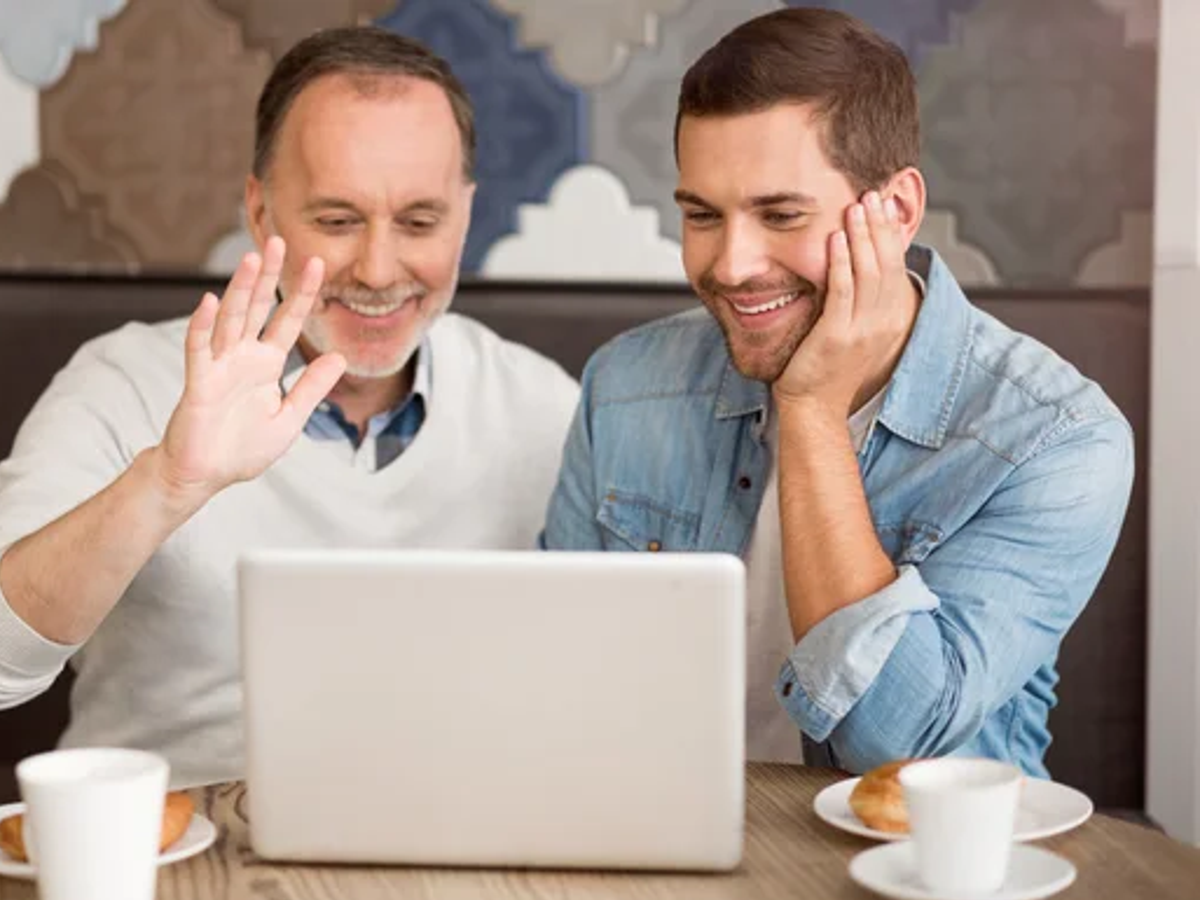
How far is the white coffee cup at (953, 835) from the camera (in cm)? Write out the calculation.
Opposite edges: (961, 758), (961, 896)
Physical span ≈ 8.6 cm
Span in the image = 896 − 758 = 138 px
Focal length ≈ 3260 px
Depth = focal length × physical span / span in the image = 3260 × 8.6 / 138 = 203.2 cm
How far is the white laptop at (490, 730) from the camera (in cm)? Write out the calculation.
Opposite edges: (244, 711), (745, 711)
Physical span ≈ 32.3 cm
Span in the image = 745 − 244 = 501 px
Depth = focal length × physical span / span in the image = 3260 × 32.3 / 501 = 210.2 cm
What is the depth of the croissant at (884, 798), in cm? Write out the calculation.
Opposite edges: (895, 761), (895, 836)
Physical span ≈ 5.1 cm
Span in the image = 836 − 761 = 75 px
Depth = focal length × physical span / span in the image = 3260 × 5.1 / 75 = 221.7 cm
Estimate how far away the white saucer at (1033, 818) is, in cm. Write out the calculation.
Opposite edges: (813, 809), (1093, 809)
Physical span ≈ 19.3 cm
Span in the image = 1093 − 813 = 280 px
Depth = focal length × physical span / span in the image = 3260 × 19.3 / 280 = 224.7 cm
